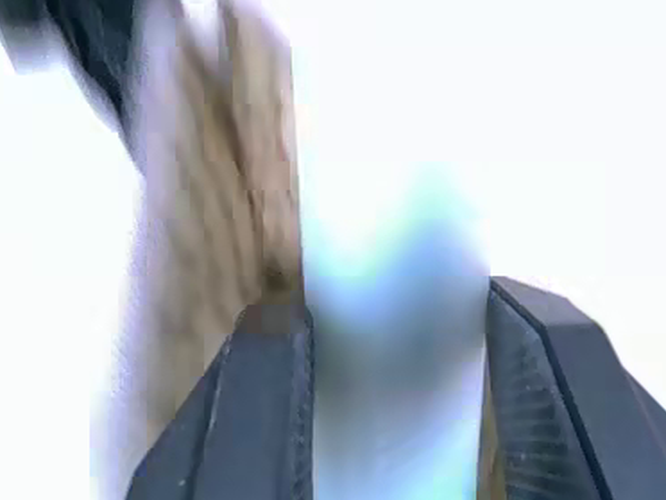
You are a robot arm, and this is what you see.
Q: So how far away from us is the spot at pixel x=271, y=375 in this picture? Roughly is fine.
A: 7cm
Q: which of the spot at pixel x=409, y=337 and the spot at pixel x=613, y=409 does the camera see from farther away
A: The spot at pixel x=409, y=337
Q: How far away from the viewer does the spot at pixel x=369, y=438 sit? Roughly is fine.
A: 9cm
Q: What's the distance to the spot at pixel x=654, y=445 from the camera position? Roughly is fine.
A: 6cm
